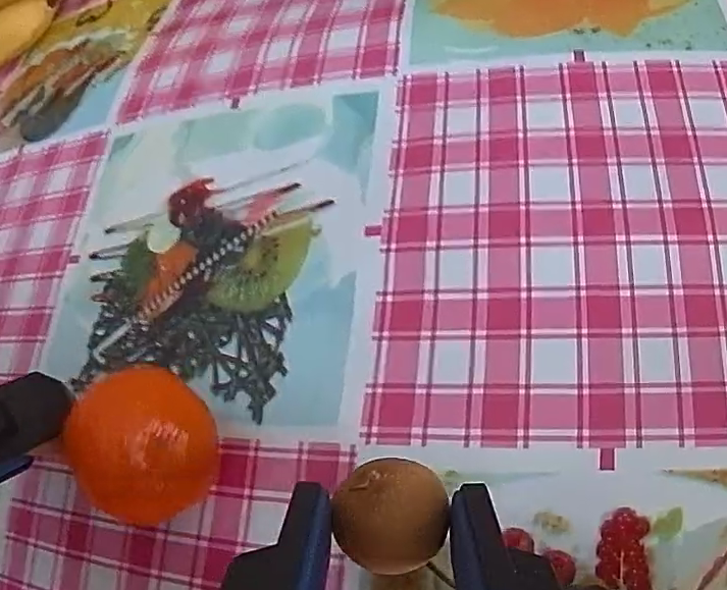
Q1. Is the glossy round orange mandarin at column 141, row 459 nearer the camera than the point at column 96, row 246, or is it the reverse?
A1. The glossy round orange mandarin at column 141, row 459

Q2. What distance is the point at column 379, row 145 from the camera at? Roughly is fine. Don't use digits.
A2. Twenty centimetres

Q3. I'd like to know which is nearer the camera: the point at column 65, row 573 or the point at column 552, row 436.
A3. The point at column 552, row 436

